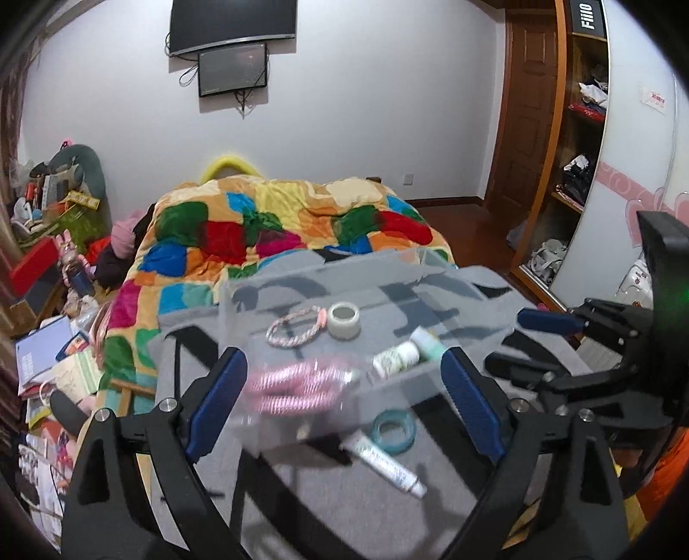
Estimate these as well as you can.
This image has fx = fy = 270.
The vertical direction in the picture that takes the white bottle at pixel (395,356) to the white tube is down.
The vertical direction in the picture that takes the white tube to the white tape roll is up.
The depth of the white tube relative to the white tape roll, from the camera's perspective: closer.
the depth move for the mint green bottle at pixel (427,343) to reach the white tube, relative to the camera, is closer
